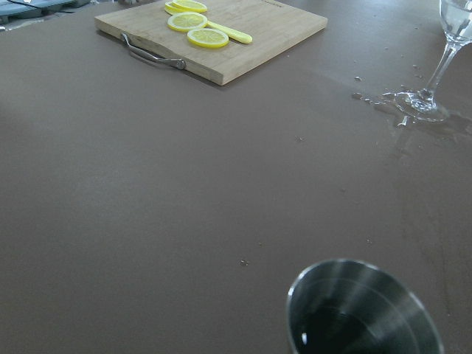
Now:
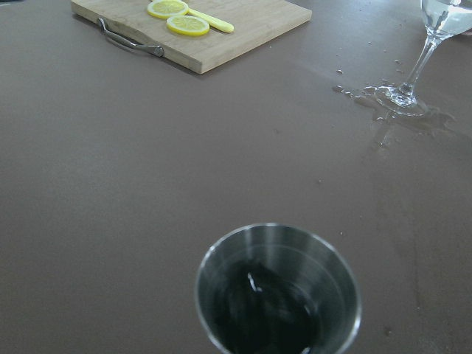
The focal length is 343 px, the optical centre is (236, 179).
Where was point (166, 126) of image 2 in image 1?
[191, 138]
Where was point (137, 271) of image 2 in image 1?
[172, 280]
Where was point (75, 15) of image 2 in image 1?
[99, 31]
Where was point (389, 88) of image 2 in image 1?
[409, 94]
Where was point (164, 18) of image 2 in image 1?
[185, 32]
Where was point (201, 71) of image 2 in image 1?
[222, 82]
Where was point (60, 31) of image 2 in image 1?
[85, 47]
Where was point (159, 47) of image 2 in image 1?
[181, 60]
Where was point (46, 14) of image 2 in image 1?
[71, 31]
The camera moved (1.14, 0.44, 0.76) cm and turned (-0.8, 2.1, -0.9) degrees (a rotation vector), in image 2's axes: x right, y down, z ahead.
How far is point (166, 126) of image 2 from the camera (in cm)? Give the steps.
Match in image 1: (191, 138)
Lens distortion: small
With the camera's turn undone = (191, 138) rotated by (0.8, -2.1, 0.9) degrees = (179, 132)
Shift in x = 179 - 166 = 13 px
Pixels from centre = 179 - 236 = -57 px
Depth = (focal length × move right - pixels from centre × move ahead) / shift = (343 × 1.14 - (-57) × 0.76) / 13 = (391.02 - (-43.32)) / 13 = 434.34 / 13 = 33.4 cm
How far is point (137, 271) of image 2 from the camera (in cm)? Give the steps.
Match in image 1: (172, 280)
Lens distortion: small
With the camera's turn undone = (172, 280) rotated by (0.8, -2.1, 0.9) degrees = (158, 274)
Shift in x = 158 - 137 = 21 px
Pixels from centre = 158 - 236 = -78 px
Depth = (focal length × move right - pixels from centre × move ahead) / shift = (343 × 1.14 - (-78) × 0.76) / 21 = (391.02 - (-59.28)) / 21 = 450.3 / 21 = 21.4 cm
